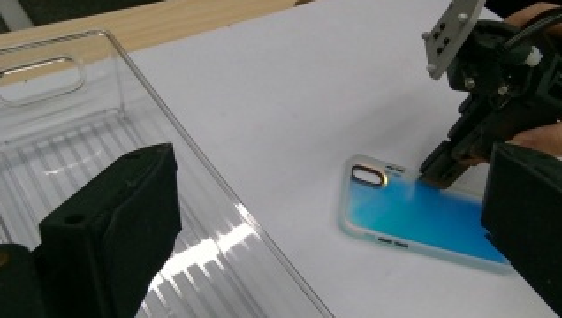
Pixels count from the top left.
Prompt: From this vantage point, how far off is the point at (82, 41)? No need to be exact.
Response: 27 cm.

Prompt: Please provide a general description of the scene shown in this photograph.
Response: A clear plastic container with a ribbed base and a handle opening stands on the left of a white surface, with a strip of light wood visible behind it. On the right, a black gripping device held by a person touches a blue phone case with a pale, translucent border. Dark gripper jaws appear at the left and right edges of the view.

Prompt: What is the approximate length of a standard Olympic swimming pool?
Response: A standard Olympic swimming pool is 50 metres long.

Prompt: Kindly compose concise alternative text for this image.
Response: A black gripping device reaches for a blue phone case beside a clear plastic bin on a white surface.

